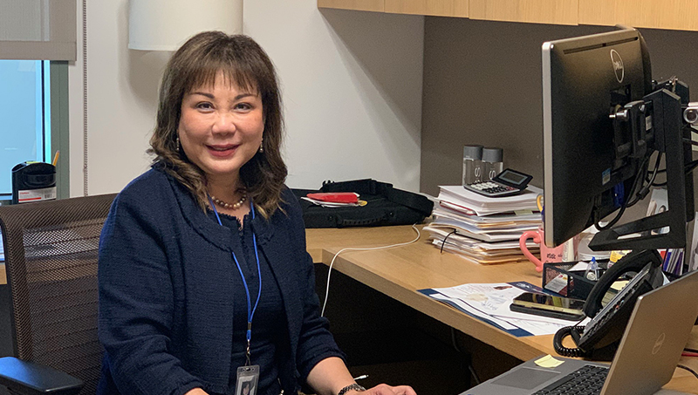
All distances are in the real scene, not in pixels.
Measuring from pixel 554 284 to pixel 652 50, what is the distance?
2.38 ft

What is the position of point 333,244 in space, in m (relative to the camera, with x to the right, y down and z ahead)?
(-0.04, 0.13, 2.38)

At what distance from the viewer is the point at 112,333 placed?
1513 millimetres

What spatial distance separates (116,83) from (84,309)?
3.80ft

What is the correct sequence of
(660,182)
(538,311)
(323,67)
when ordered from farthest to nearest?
1. (323,67)
2. (660,182)
3. (538,311)

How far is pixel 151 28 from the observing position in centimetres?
246

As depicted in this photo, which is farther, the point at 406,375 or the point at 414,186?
the point at 414,186

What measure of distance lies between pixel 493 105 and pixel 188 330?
5.05 ft

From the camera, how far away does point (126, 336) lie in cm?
150

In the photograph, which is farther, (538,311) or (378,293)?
(378,293)

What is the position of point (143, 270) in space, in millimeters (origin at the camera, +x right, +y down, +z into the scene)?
(-374, 133, 1523)

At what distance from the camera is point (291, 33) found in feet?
9.59

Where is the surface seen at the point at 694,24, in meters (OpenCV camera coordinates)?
(0.65, -0.33, 1.59)

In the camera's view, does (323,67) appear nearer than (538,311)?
No

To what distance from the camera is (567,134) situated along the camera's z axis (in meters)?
1.26

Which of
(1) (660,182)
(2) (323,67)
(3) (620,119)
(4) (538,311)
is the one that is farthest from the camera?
(2) (323,67)

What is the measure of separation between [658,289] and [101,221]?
1145 mm

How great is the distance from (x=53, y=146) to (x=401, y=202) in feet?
3.71

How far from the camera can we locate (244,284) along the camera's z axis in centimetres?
162

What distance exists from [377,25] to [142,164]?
99 centimetres

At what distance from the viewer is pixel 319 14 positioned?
296 cm

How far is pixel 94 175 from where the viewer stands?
271cm

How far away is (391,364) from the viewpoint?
2715mm
